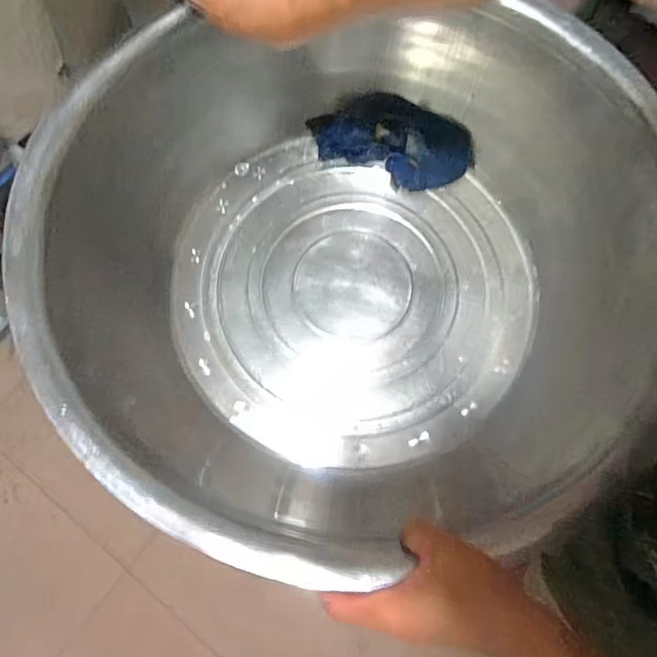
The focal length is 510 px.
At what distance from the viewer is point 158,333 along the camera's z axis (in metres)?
0.598

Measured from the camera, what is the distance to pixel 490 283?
0.630 meters

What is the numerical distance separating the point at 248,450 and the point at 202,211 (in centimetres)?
31.1

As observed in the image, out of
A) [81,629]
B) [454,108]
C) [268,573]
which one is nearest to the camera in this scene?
[268,573]

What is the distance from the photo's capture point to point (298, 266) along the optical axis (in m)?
0.636

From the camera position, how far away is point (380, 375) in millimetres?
603

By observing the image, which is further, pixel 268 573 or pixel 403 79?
pixel 403 79

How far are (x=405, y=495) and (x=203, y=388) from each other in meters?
0.254

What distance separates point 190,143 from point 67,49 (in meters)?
1.234

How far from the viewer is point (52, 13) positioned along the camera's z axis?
1.454 m

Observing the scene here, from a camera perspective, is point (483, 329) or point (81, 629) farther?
point (81, 629)

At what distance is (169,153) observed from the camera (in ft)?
2.105

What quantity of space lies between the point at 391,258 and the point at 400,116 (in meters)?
0.185

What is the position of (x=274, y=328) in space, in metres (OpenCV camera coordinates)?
(-0.065, 0.000, 0.613)

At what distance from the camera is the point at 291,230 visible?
0.648m

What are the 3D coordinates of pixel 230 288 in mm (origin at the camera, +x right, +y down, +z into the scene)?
(-119, -49, 624)

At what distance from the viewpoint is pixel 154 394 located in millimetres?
562

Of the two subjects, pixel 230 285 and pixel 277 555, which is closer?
pixel 277 555

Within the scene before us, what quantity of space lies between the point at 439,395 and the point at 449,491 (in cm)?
11.0

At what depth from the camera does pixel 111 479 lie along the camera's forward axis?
38.0 centimetres

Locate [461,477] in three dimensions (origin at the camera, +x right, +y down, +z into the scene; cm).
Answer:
(14.2, 15.8, 54.2)

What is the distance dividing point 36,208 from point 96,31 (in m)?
1.409

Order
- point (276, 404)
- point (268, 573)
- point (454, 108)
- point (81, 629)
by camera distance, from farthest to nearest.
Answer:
point (81, 629) > point (454, 108) > point (276, 404) > point (268, 573)
